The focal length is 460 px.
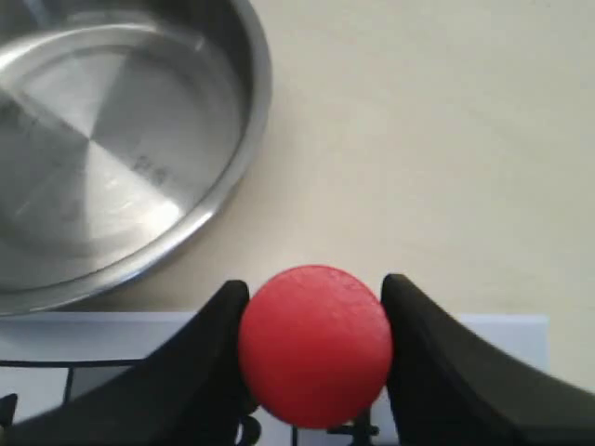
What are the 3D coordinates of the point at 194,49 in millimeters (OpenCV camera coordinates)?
(-53, -80, 238)

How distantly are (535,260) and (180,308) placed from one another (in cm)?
15.5

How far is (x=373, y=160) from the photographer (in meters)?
0.221

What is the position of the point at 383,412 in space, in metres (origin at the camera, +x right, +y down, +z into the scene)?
(0.034, 0.081, 0.180)

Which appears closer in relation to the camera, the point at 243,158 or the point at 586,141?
the point at 243,158

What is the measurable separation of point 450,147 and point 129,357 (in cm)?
17.2

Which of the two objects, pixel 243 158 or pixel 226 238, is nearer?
pixel 243 158

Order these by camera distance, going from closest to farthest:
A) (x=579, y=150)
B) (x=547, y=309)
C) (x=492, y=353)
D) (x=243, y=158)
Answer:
(x=492, y=353)
(x=243, y=158)
(x=547, y=309)
(x=579, y=150)

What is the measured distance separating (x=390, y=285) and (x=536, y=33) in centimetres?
20.9

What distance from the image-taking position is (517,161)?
0.724 ft

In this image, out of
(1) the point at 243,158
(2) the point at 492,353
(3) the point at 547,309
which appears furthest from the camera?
(3) the point at 547,309

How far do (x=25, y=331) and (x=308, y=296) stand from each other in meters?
0.151

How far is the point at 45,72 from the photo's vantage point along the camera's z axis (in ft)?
0.780

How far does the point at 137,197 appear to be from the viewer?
0.702ft

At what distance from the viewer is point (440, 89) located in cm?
23.6

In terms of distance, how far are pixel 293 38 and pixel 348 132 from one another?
6.4 centimetres

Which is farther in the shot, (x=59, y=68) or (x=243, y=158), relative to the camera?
(x=59, y=68)

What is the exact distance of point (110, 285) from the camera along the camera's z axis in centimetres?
15.5

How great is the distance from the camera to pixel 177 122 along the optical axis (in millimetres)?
228

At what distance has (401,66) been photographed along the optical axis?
0.792 feet

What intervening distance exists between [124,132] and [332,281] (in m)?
0.165

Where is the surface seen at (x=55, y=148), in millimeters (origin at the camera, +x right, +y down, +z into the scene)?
(-117, -27, 223)

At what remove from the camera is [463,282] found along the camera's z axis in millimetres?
199
